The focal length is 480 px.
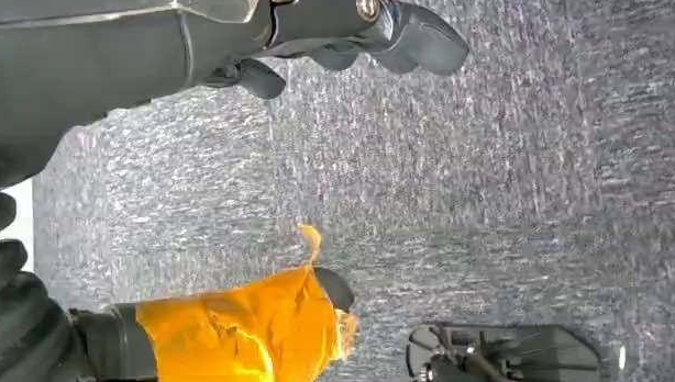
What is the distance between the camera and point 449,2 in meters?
0.604

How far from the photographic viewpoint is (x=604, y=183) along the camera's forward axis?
0.505 m

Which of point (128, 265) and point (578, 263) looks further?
point (128, 265)

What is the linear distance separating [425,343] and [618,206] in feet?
0.921

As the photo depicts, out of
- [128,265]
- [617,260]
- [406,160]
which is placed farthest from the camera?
[128,265]

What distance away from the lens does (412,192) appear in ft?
2.065

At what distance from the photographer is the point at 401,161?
63.8 cm

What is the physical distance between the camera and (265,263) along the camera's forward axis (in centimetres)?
76.6

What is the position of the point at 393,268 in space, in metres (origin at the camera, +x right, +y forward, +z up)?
(0.076, 0.645, -0.105)

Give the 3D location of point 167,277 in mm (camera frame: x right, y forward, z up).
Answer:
(-318, 894, -162)

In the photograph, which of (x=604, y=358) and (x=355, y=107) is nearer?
(x=604, y=358)

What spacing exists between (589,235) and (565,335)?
11.4cm

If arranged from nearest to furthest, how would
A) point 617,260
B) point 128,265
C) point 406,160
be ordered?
point 617,260 → point 406,160 → point 128,265

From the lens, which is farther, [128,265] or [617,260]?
[128,265]

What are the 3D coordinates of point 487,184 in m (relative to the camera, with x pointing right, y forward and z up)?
(0.184, 0.574, 0.008)

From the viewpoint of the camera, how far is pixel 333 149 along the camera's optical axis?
0.699 m

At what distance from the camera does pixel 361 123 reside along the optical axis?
26.54 inches

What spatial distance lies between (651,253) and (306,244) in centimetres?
44.7

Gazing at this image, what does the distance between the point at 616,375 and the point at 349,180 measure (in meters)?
0.401

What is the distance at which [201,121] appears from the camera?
84.9cm

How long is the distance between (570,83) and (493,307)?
27.7 centimetres

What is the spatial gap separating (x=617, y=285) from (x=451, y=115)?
27.3cm

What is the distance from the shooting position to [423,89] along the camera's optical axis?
2.045 ft
